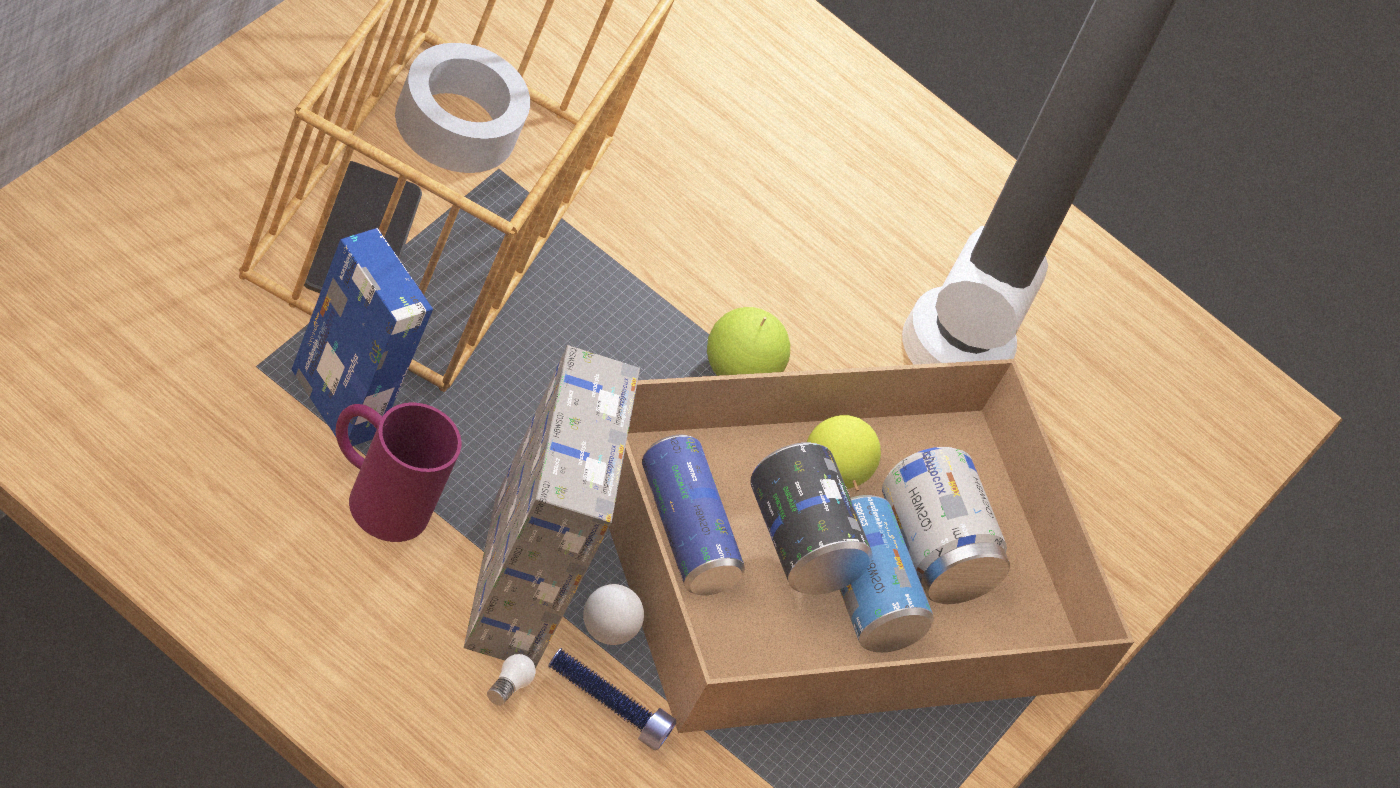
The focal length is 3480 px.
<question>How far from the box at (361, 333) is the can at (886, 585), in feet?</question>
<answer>approx. 1.6 ft</answer>
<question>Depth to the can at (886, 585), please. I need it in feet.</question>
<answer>approx. 9.5 ft</answer>
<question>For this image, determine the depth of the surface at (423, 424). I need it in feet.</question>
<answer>approx. 9.3 ft</answer>
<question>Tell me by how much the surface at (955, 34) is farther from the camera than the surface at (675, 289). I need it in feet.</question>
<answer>approx. 4.2 ft</answer>
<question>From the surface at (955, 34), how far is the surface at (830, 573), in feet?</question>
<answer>approx. 5.4 ft</answer>
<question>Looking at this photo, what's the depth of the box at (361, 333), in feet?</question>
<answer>approx. 9.2 ft</answer>
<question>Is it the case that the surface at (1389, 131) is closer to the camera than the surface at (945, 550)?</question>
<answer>no</answer>
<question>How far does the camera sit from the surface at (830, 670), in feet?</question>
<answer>approx. 9.3 ft</answer>
